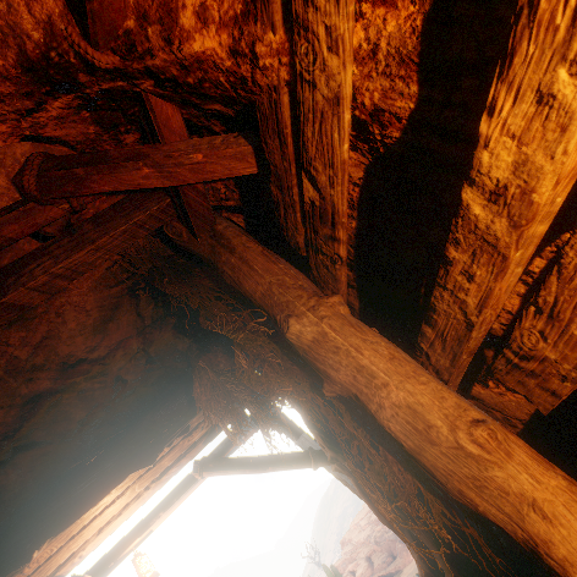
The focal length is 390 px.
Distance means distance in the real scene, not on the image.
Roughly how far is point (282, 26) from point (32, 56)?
3.61 ft

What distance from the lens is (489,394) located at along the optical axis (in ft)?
7.76

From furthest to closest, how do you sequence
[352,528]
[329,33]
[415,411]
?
[352,528], [415,411], [329,33]

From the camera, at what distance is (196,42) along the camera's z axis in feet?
4.89

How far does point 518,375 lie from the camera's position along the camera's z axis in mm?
1538

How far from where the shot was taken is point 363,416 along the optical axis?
2.24 metres

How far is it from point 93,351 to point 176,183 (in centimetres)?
186

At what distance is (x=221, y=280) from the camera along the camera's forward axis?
2932 millimetres

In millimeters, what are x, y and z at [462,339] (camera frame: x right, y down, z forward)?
(707, 202, 1624)

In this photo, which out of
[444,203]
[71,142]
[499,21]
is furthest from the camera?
[71,142]

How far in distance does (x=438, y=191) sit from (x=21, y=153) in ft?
6.90

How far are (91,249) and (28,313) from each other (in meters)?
0.80

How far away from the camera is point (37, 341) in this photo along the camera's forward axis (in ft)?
9.30

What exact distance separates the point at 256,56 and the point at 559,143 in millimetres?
1055

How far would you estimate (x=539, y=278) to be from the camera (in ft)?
5.45

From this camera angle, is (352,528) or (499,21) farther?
(352,528)

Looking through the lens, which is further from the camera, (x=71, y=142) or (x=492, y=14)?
(x=71, y=142)

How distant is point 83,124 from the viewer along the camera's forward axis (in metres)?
2.07

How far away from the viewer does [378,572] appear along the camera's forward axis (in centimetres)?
2814

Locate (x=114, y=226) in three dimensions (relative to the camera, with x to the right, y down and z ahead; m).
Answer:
(-1.10, -0.39, 2.43)

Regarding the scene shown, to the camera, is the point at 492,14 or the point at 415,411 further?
the point at 415,411

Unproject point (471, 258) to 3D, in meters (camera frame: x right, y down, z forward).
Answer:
(0.61, -0.10, 1.33)

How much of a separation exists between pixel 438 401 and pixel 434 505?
572mm
